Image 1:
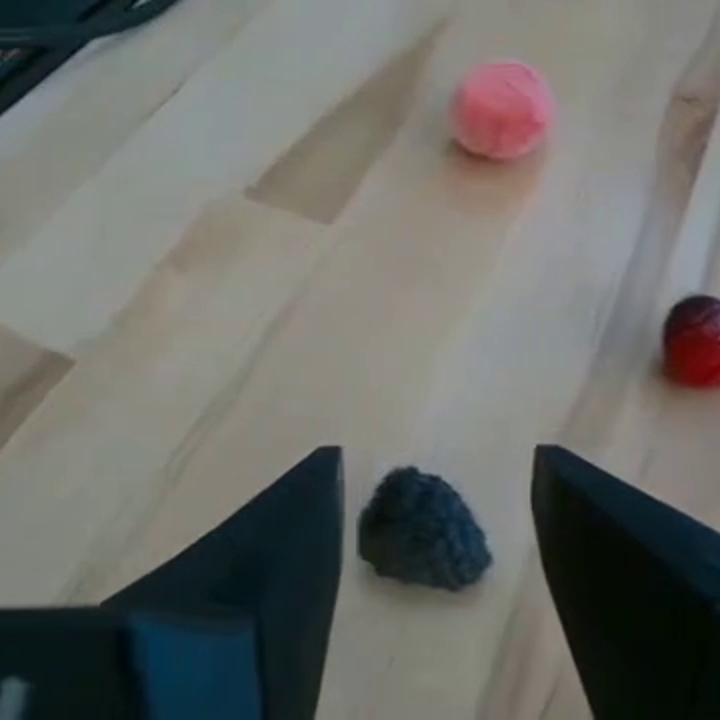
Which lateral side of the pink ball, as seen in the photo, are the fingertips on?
left
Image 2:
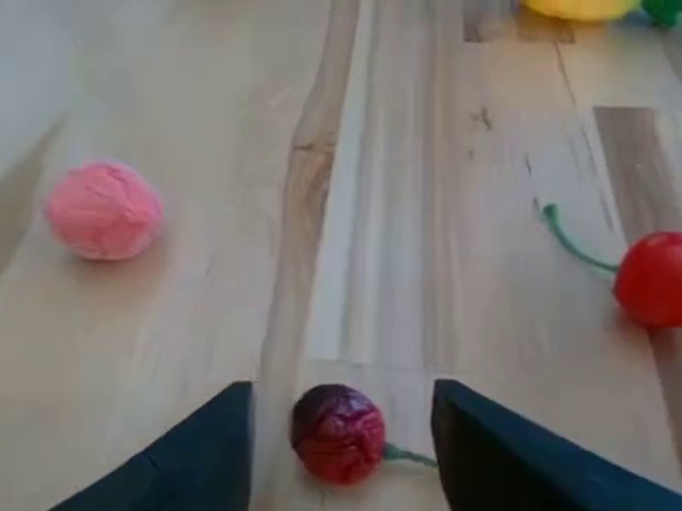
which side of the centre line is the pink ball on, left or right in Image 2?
left
